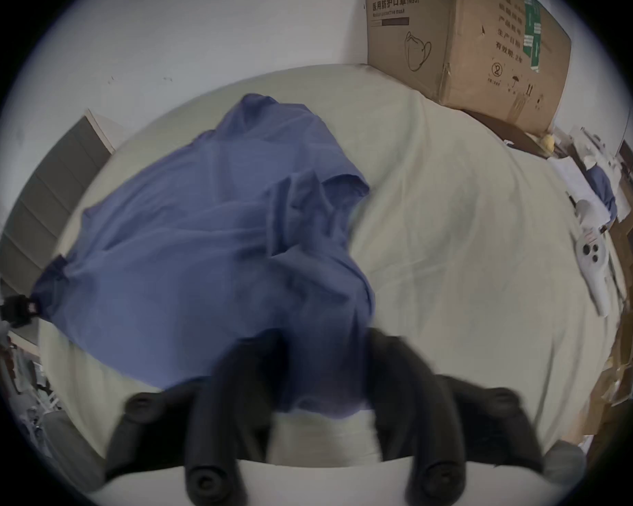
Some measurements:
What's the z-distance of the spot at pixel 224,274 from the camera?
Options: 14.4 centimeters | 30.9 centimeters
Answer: 14.4 centimeters
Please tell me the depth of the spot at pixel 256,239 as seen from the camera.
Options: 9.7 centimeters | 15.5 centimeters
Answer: 15.5 centimeters
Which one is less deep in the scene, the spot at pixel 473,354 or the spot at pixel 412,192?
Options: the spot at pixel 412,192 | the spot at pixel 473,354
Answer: the spot at pixel 473,354
